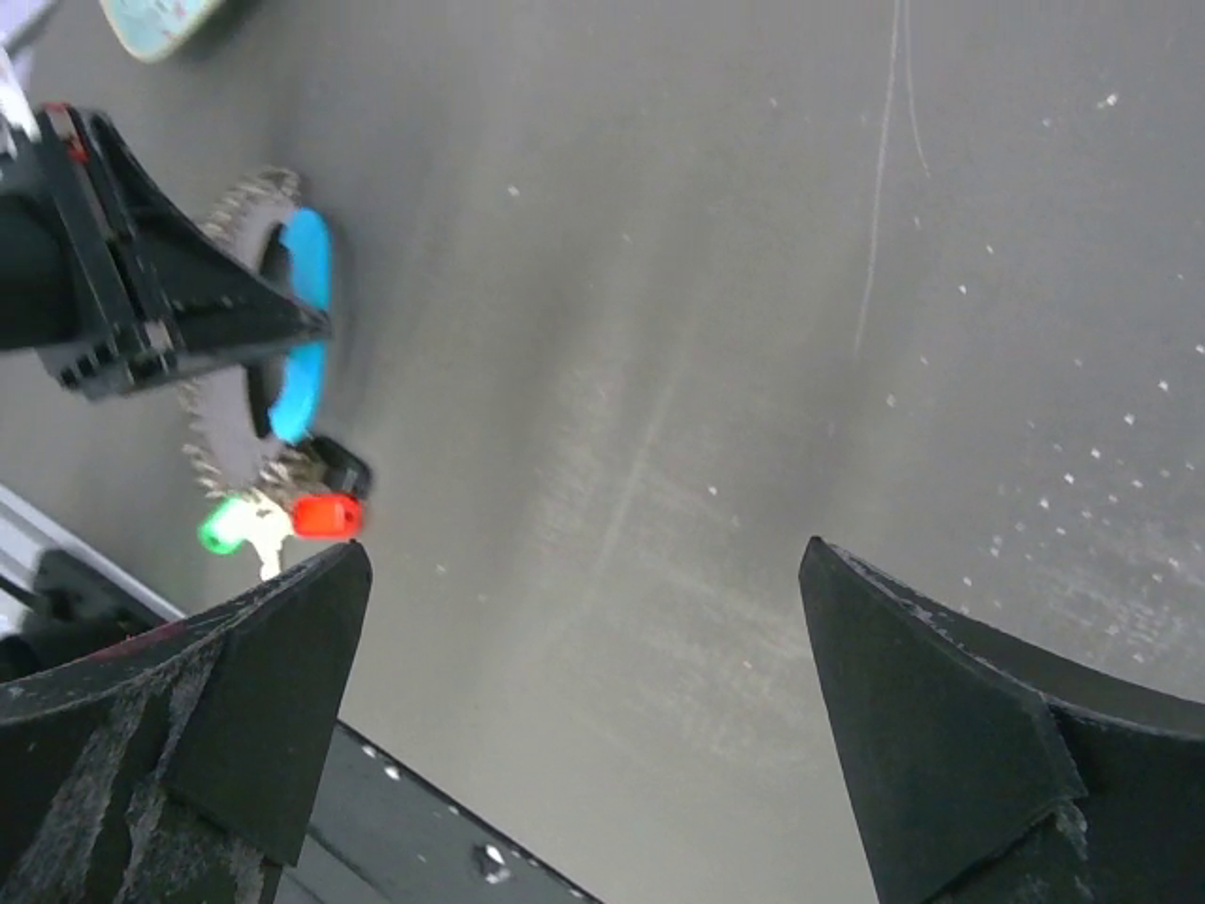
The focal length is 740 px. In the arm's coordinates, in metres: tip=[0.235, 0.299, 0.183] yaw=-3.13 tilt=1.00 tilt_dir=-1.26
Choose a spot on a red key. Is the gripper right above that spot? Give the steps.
Red key: at (324, 515)
Spot straight below the gripper: (757, 532)
Offset right in the image ≈ -0.219 m
Offset up in the image ≈ 0.004 m
Image right, in the arm's axes = (cos(yaw), sin(yaw)) = (cos(-3.13), sin(-3.13)) = (-1.000, -0.012)
Image up, in the arm's axes = (-sin(yaw), cos(yaw)) = (0.012, -1.000)
Move = offset right · image right + offset up · image up = -0.219 · (-1.000, -0.012) + 0.004 · (0.012, -1.000) = (0.219, -0.001) m
Target = tip + move = (0.235, 0.299) + (0.219, -0.001) = (0.454, 0.298) m
Length of the move = √(0.219² + (-0.001)²) = 0.219 m
Lined up (within 0.02 m)? 0.219 ≥ 0.02, so no
